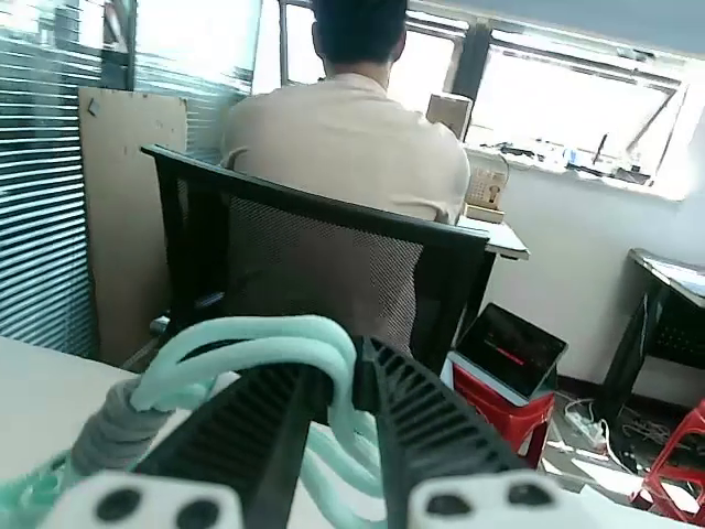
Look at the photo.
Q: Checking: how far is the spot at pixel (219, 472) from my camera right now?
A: 8.5 centimeters
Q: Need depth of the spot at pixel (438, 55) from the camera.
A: 227.2 centimeters
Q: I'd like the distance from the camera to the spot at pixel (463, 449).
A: 9.2 centimeters
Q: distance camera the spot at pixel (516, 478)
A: 8.4 centimeters
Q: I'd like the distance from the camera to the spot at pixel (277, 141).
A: 74.7 centimeters
